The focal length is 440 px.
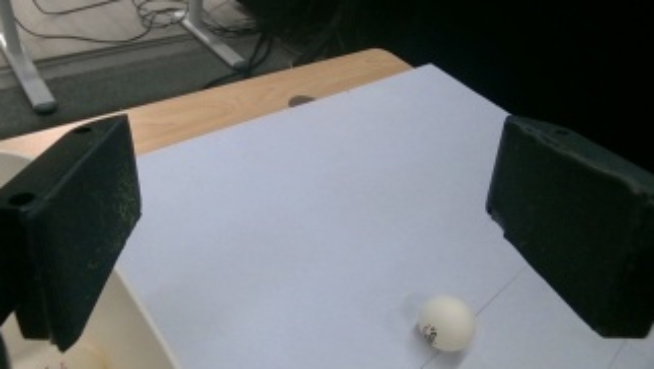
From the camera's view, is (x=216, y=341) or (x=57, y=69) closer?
(x=216, y=341)

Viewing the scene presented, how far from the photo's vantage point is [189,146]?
44.0 centimetres

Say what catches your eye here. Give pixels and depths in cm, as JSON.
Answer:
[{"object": "ball", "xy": [443, 323], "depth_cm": 32.4}]

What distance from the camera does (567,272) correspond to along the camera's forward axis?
0.089m

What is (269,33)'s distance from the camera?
2104mm

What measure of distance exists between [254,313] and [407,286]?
13.4cm

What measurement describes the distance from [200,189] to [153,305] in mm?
125

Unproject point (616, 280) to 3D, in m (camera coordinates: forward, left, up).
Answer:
(0.079, -0.048, -0.016)

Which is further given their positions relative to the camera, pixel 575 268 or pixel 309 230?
pixel 309 230

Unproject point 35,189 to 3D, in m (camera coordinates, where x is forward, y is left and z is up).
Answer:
(0.064, 0.045, -0.001)

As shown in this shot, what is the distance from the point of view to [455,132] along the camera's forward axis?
0.589 meters

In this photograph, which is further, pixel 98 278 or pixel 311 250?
pixel 311 250

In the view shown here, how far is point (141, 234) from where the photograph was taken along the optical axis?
34.8 cm

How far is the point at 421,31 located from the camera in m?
1.578

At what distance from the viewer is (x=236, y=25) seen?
2180mm

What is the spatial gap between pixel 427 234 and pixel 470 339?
0.408 ft

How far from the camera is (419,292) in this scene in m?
0.380

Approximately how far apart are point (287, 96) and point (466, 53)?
1037 millimetres
